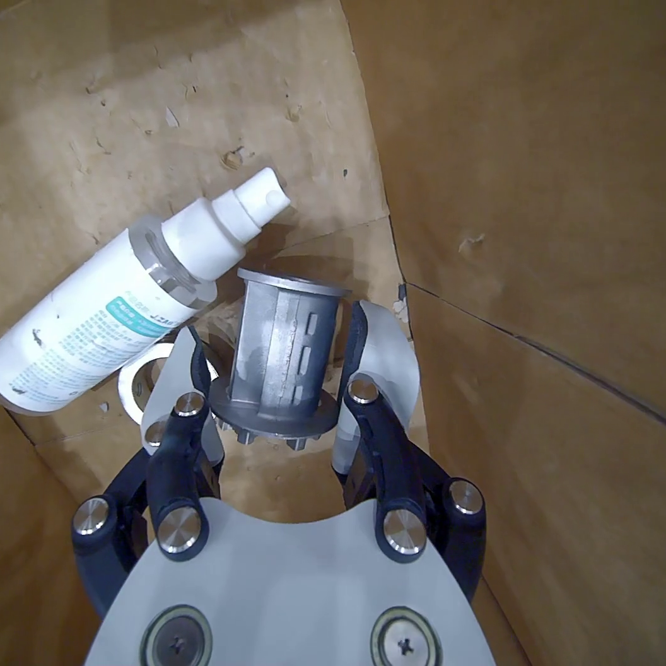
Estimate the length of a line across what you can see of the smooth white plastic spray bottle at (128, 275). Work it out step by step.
Physical span ≈ 3.6 cm
Endpoints: (106, 245), (169, 332)
Span in the image = √((169 − 106)² + (332 − 245)²) = 107 px
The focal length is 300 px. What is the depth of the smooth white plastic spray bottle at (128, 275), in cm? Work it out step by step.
Distance = focal length × physical span ÷ span in the image = 300 × 3.6 ÷ 107 = 10.1 cm
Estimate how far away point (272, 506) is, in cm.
19.1
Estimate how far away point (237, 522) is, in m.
0.060
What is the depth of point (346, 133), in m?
0.119
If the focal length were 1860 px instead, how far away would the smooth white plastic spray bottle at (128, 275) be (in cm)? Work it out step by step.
Distance = focal length × physical span ÷ span in the image = 1860 × 3.6 ÷ 107 = 62.6 cm
